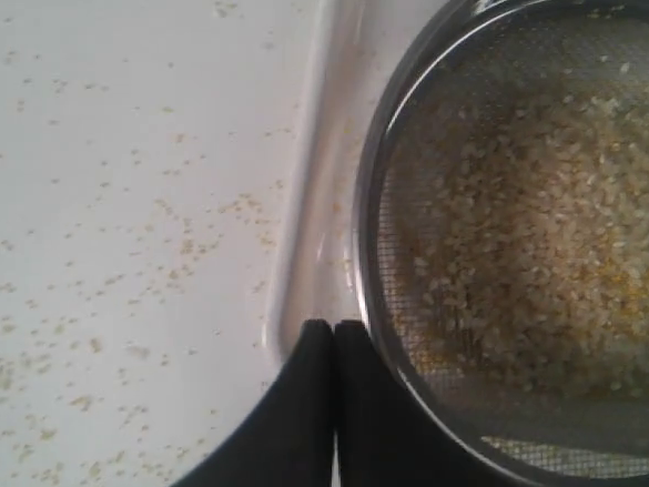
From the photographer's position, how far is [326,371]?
0.094 metres

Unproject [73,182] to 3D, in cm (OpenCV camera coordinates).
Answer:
(-9.8, -2.4, 21.4)

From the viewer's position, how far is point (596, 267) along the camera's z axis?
20.2cm

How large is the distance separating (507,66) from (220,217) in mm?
129

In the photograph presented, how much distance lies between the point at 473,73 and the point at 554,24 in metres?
0.037

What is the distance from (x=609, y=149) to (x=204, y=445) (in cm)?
19.3

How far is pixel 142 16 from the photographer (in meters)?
0.215

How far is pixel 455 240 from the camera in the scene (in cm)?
20.9

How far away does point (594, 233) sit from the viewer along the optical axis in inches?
7.96

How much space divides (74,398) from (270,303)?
8.3 cm

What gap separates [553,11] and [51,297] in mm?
225

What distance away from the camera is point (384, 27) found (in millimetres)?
218

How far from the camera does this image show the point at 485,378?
0.208m

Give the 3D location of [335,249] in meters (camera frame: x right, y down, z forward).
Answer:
(0.004, 0.002, 0.221)

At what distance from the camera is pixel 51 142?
8.38 inches

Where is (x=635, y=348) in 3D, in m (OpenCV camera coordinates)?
(0.114, 0.038, 0.205)

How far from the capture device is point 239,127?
0.219m
